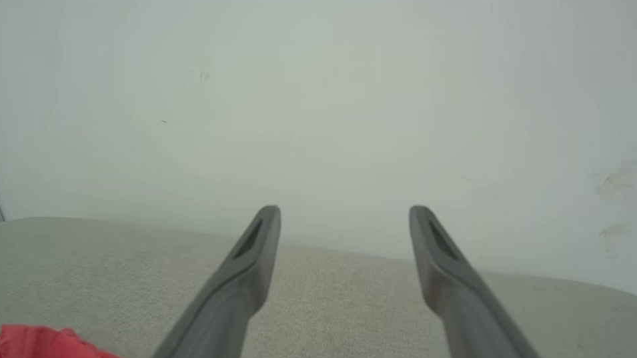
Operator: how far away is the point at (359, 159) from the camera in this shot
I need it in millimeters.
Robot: 603 millimeters
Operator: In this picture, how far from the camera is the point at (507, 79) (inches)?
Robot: 19.6 inches
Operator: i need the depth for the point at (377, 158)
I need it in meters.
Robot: 0.592 meters
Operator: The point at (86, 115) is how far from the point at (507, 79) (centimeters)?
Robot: 86.0 centimeters
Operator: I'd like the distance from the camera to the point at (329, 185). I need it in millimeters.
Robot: 634 millimeters
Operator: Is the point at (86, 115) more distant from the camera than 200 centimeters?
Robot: no
